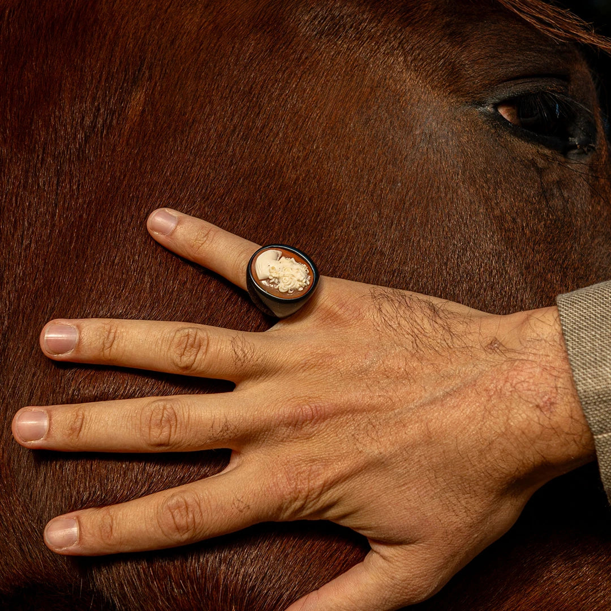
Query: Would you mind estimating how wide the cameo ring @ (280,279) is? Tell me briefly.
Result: 2.5 cm
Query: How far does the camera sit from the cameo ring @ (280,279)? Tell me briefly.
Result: Somewhere near 32.5 cm.
